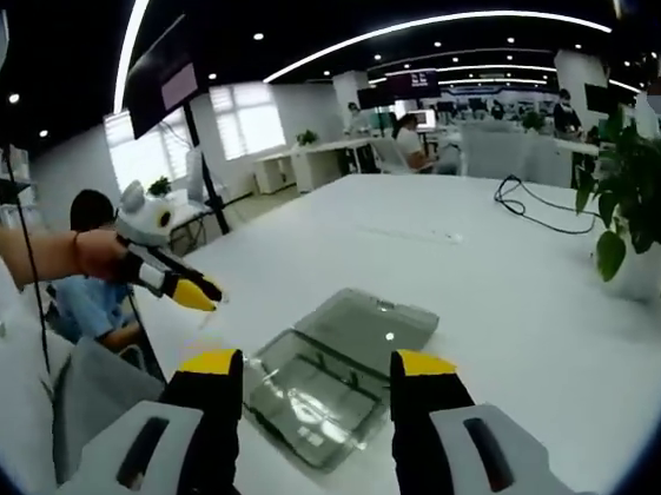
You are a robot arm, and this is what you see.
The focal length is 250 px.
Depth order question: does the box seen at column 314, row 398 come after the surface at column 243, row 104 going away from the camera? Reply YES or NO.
NO

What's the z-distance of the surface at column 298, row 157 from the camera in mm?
4030 mm

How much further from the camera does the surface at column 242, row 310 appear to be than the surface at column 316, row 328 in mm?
112 mm

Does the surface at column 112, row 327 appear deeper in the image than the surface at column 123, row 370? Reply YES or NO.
YES

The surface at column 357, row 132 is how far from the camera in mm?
4146 mm

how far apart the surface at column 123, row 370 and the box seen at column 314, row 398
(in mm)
273 mm

